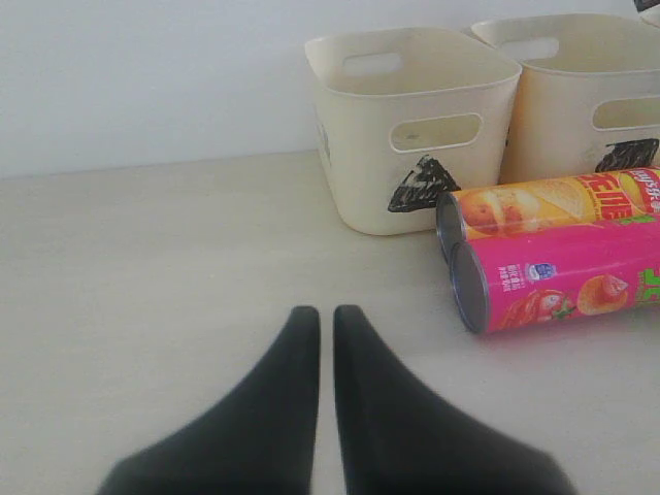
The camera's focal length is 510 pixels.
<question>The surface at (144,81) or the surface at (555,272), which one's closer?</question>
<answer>The surface at (555,272) is closer to the camera.</answer>
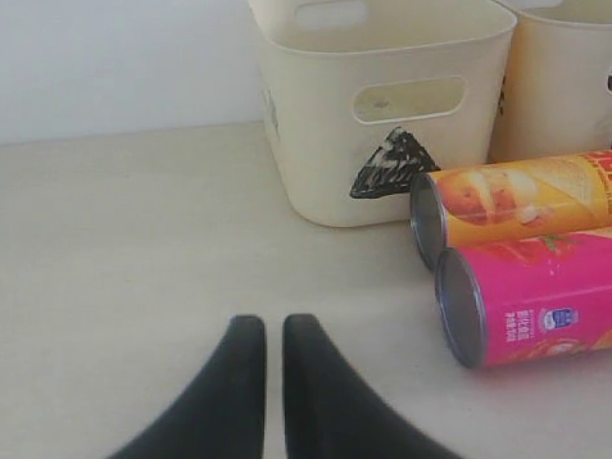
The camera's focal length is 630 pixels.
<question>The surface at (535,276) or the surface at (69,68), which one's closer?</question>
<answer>The surface at (535,276) is closer to the camera.</answer>
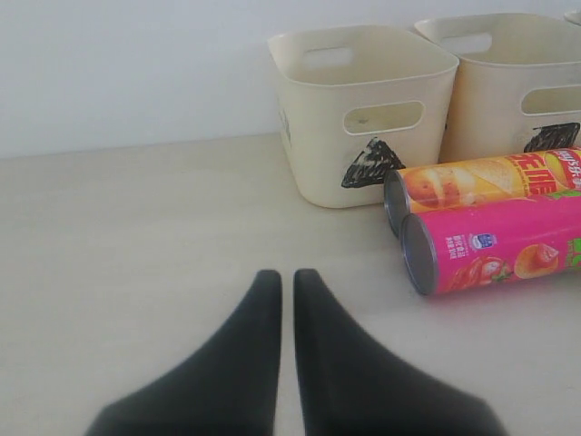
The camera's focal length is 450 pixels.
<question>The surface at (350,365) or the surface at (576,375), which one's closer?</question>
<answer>The surface at (350,365) is closer to the camera.</answer>
